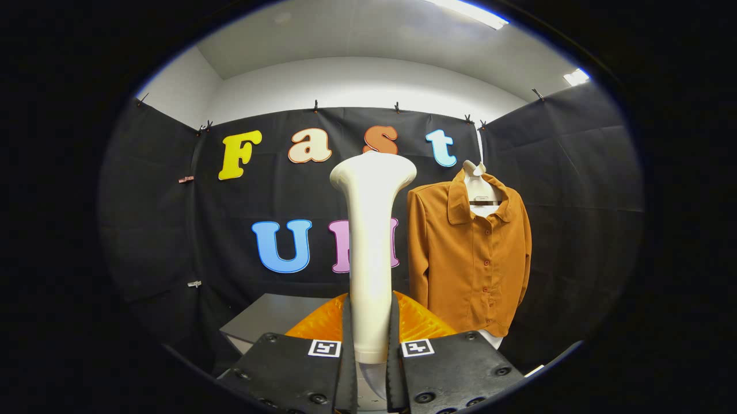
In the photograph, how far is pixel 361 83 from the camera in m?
1.029

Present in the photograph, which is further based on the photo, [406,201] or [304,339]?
[406,201]

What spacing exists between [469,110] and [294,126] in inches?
53.80

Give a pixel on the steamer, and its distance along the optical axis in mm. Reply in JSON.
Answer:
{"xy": [371, 247], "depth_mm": 128}

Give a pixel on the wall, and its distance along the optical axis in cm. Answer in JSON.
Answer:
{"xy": [368, 83], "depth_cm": 104.0}

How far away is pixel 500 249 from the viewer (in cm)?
44.7

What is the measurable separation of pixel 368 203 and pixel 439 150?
113.2 cm

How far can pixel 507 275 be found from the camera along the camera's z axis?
1.440 ft

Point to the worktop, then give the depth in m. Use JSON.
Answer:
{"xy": [270, 316], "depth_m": 0.415}

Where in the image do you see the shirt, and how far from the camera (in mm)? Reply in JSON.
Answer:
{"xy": [469, 259], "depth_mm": 442}

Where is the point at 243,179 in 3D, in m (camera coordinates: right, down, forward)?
(-0.693, -0.220, 0.830)

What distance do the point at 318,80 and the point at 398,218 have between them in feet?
4.089

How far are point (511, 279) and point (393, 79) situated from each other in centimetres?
159.7

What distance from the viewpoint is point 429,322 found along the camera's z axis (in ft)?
0.281

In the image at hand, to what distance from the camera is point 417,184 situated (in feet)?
3.409

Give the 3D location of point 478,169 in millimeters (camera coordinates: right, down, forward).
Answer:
(324, -158, 492)

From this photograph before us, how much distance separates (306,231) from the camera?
2.970 ft

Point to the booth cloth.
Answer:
(576,201)

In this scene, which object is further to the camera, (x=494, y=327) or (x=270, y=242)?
(x=270, y=242)

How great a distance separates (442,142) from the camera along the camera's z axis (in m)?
1.093

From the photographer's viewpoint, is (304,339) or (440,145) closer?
(304,339)

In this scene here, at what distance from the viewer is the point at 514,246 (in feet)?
1.478
